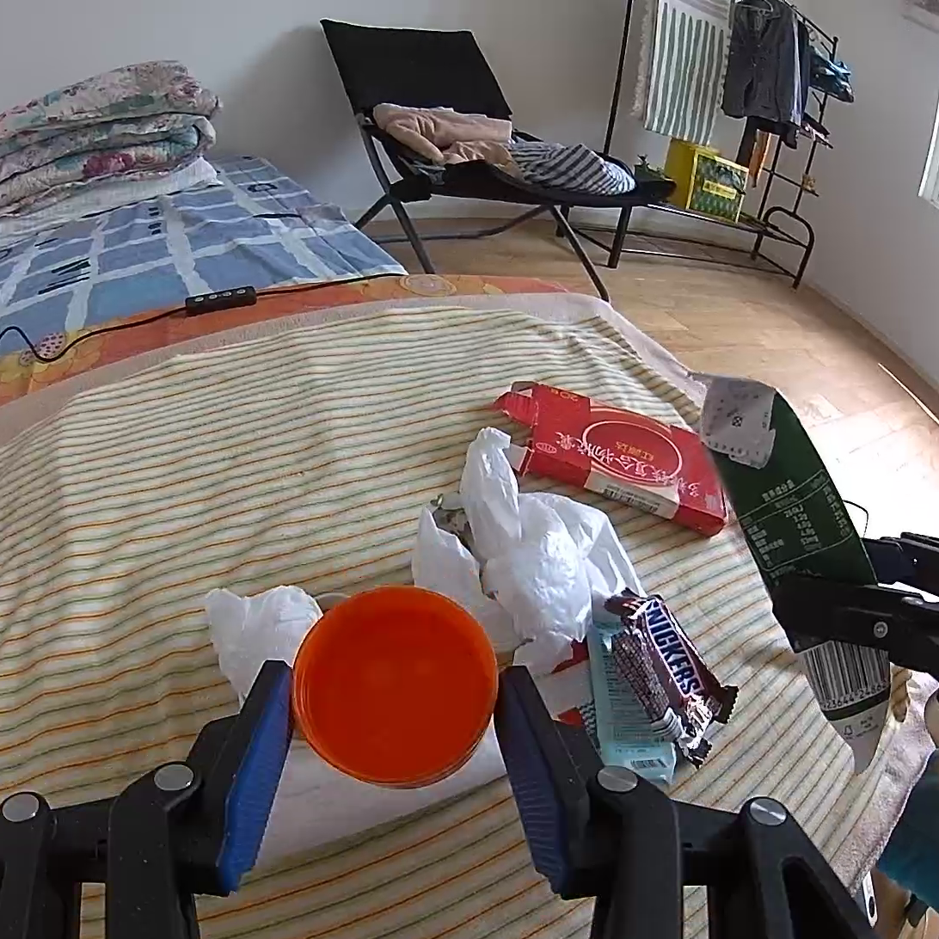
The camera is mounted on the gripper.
the orange cup grasp width: 4.4 centimetres
depth at the orange cup: 11.4 centimetres
